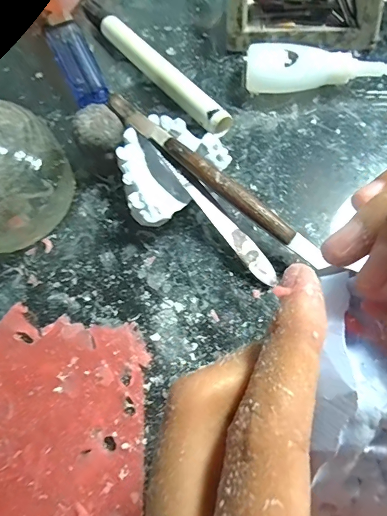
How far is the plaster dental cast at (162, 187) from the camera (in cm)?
21.2
